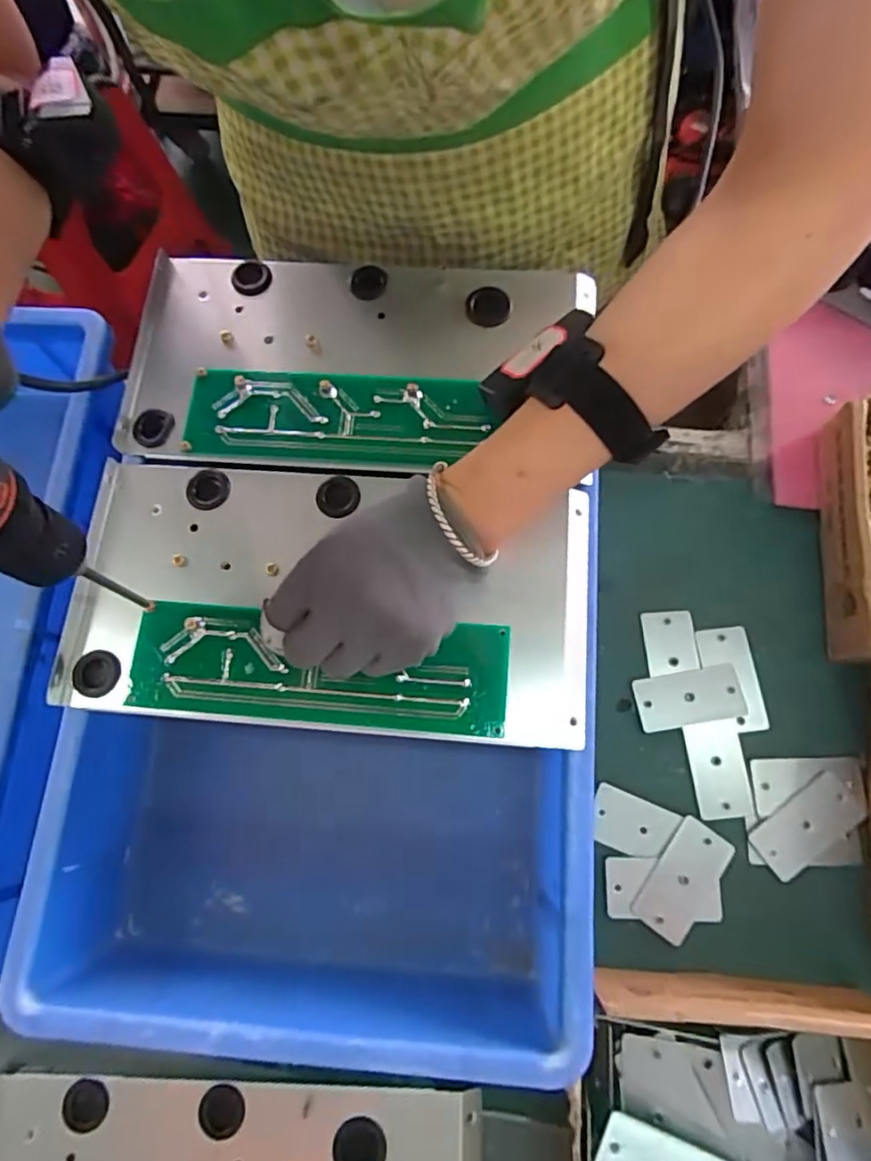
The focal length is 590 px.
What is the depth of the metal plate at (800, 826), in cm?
37.0
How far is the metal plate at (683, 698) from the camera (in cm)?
39.3
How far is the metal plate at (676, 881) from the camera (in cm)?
36.4
